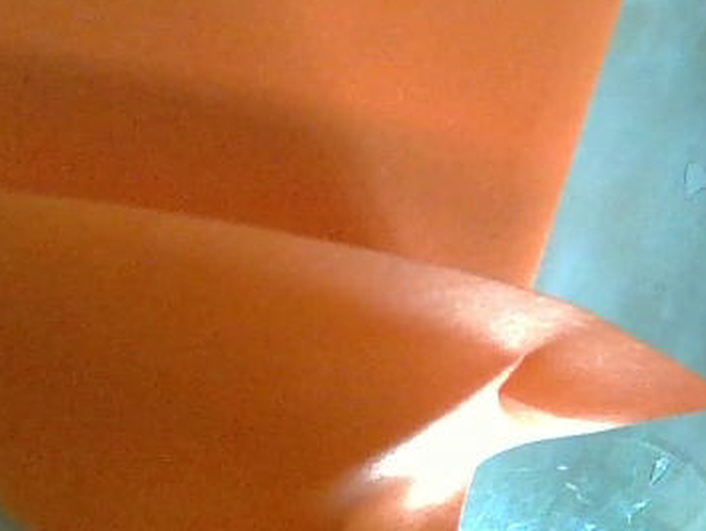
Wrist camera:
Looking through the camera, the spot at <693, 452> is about 19.2 cm away.
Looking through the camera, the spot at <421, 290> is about 8.3 cm away.
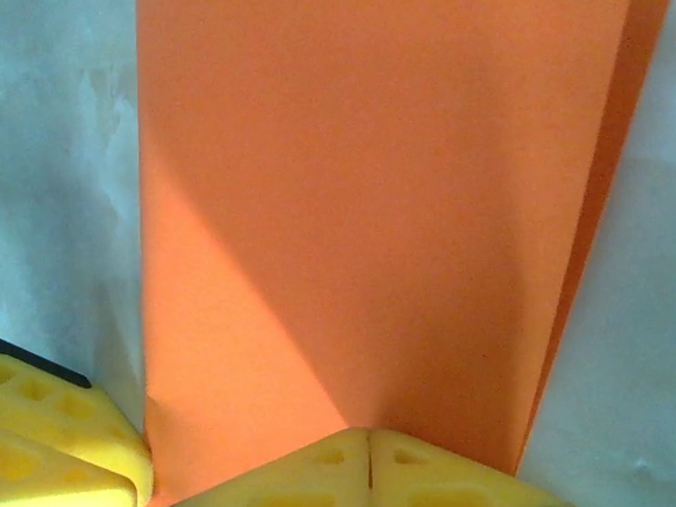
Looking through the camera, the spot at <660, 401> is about 6.4 cm away.
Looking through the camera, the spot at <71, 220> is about 17.1 cm away.
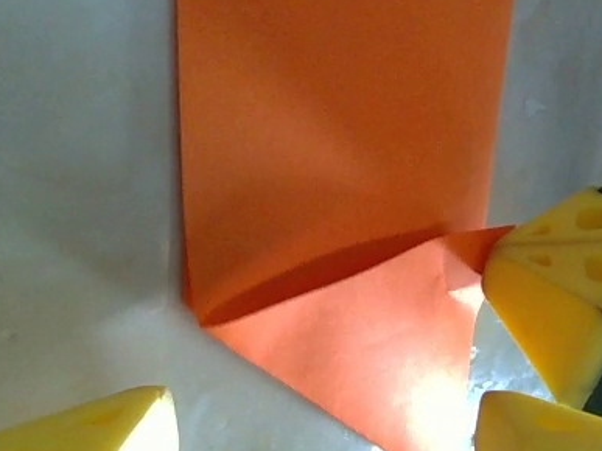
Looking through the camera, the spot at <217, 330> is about 11.2 cm away.
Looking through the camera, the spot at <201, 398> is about 11.5 cm away.
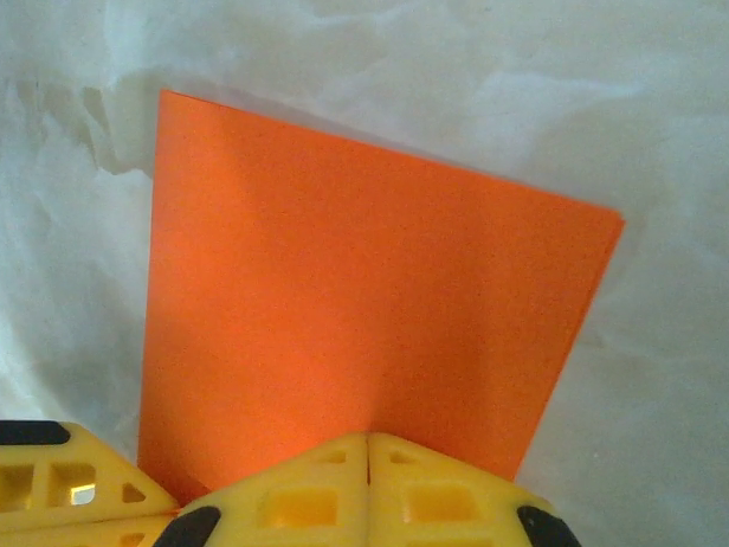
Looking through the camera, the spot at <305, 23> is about 8.6 cm away.
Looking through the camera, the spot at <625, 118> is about 6.2 cm away.
